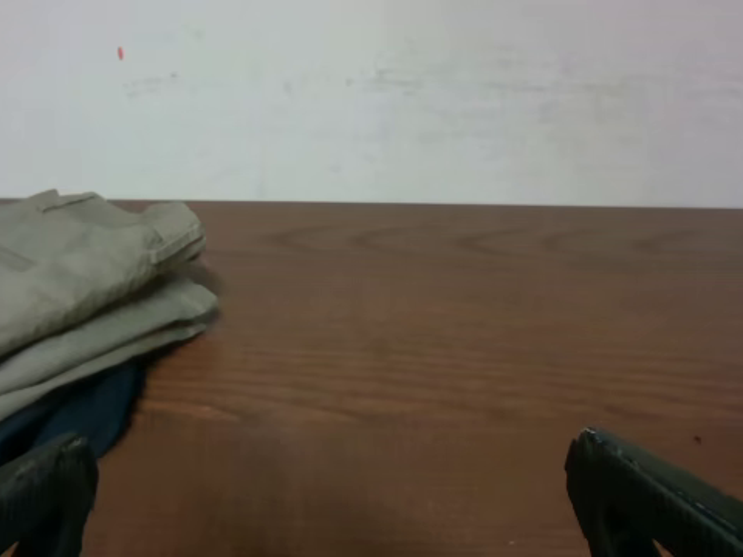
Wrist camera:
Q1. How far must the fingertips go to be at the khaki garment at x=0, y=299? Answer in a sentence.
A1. Right now, the khaki garment at x=0, y=299 is 25.2 centimetres from the gripper tips.

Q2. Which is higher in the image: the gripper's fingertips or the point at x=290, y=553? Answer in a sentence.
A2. The gripper's fingertips are higher in the image.

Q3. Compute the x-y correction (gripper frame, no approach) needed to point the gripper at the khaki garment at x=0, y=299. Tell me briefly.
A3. Shift 18.0 centimetres to the left and 5.6 centimetres down.

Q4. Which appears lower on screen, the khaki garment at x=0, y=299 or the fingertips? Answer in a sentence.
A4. The fingertips are lower in the frame.

